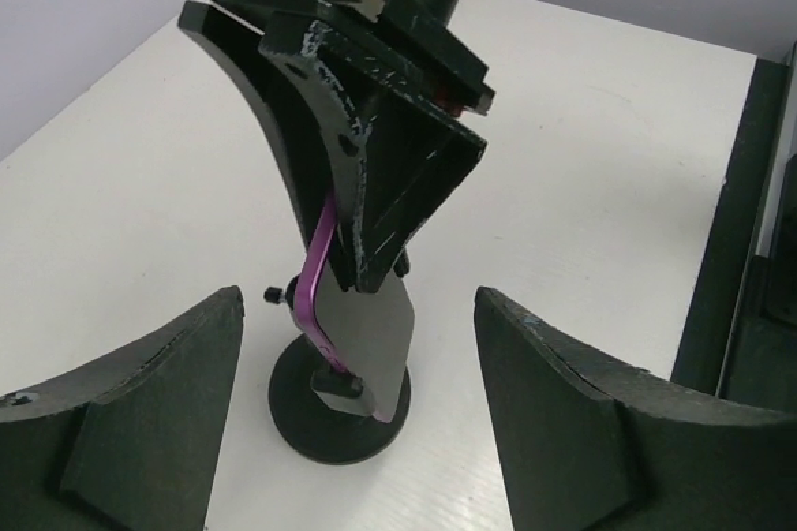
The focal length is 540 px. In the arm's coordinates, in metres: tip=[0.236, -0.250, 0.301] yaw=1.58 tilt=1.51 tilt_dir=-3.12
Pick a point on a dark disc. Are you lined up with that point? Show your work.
Dark disc: at (330, 437)
Spot straight below the gripper: (387, 497)
Error right in the image ≈ -0.042 m
Error up in the image ≈ 0.039 m
Image right, in the arm's axes = (cos(yaw), sin(yaw)) = (cos(1.58), sin(1.58)) = (-0.009, 1.000)
Image up, in the arm's axes = (-sin(yaw), cos(yaw)) = (-1.000, -0.009)
Move = error right × image right + error up × image up = -0.042 × (-0.009, 1.000) + 0.039 × (-1.000, -0.009) = (-0.039, -0.042) m
Target = tip + move = (0.236, -0.250) + (-0.039, -0.042) = (0.197, -0.292) m
Length of the move = √((-0.039)² + (-0.042)²) = 0.057 m
Lined up (within 0.02 m)? 0.057 ≥ 0.02, so no
